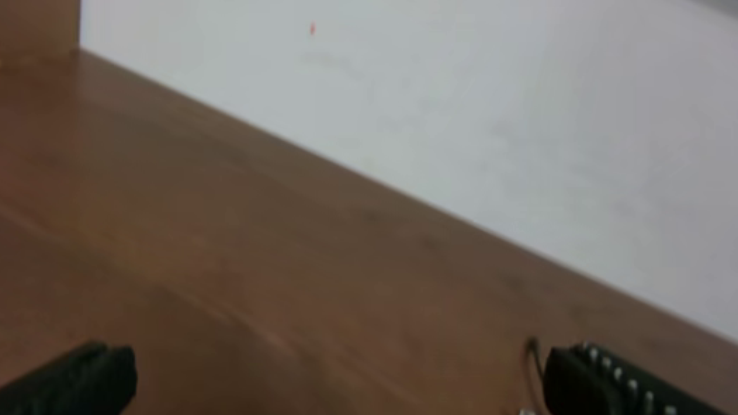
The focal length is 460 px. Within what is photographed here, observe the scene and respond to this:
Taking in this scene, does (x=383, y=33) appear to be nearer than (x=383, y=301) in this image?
No

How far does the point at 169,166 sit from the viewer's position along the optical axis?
52.6 centimetres

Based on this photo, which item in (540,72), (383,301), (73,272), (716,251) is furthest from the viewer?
(716,251)

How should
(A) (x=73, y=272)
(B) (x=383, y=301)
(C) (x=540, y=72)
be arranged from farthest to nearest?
(C) (x=540, y=72) → (B) (x=383, y=301) → (A) (x=73, y=272)

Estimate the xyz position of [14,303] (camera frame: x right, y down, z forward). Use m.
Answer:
(-0.265, 0.071, 0.323)

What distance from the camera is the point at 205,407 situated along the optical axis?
317 millimetres

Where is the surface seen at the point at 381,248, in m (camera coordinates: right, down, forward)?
(0.014, 0.049, 0.550)

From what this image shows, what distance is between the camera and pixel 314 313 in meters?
0.428

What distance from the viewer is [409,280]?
520 mm

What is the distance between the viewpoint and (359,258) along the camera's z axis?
1.704 feet

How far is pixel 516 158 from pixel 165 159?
1.470 feet

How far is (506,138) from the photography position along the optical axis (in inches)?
23.95

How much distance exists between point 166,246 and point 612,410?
0.414 metres

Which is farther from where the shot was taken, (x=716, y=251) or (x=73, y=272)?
(x=716, y=251)

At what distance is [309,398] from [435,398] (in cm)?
11.4

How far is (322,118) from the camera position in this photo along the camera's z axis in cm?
64.5

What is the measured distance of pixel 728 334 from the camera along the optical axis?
0.678 meters

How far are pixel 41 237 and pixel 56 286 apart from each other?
0.060 metres

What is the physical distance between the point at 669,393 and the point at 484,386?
388mm

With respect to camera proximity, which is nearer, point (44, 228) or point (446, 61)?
point (44, 228)

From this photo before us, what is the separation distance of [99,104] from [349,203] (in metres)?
0.353

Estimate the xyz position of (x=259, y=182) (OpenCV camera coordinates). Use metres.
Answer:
(-0.138, -0.032, 0.567)

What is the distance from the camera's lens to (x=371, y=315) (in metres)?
0.453
